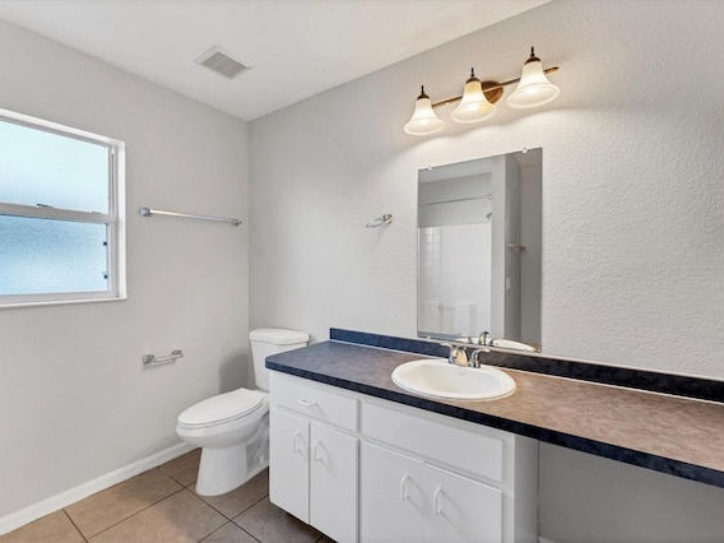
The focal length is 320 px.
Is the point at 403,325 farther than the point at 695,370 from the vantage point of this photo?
Yes

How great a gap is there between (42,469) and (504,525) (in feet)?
7.37

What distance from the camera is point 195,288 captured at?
7.90 feet

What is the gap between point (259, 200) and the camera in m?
2.63

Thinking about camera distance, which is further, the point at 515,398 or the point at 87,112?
the point at 87,112

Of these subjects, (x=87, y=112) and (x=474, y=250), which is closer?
(x=474, y=250)

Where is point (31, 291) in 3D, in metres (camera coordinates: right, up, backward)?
(-1.73, -0.10, -1.82)

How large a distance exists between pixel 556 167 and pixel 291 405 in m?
1.62

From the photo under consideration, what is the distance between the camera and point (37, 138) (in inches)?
72.7

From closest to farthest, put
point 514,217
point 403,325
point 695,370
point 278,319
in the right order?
point 695,370
point 514,217
point 403,325
point 278,319

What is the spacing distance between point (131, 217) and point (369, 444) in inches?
76.3

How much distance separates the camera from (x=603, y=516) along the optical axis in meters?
1.23

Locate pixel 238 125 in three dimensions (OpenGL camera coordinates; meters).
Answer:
(-0.97, 1.16, -2.65)

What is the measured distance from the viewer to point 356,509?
1344 millimetres

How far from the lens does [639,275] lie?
3.88 feet

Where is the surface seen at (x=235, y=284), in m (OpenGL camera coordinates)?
(-0.99, -0.10, -2.64)

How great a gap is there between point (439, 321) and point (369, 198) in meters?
0.83

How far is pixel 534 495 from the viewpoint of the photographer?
4.27 feet

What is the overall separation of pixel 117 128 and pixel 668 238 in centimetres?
283

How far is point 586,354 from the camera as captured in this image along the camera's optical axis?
1.29 meters

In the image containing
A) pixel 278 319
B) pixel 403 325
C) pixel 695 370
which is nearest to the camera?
pixel 695 370

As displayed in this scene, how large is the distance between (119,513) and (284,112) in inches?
103

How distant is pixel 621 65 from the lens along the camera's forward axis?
1.21 metres
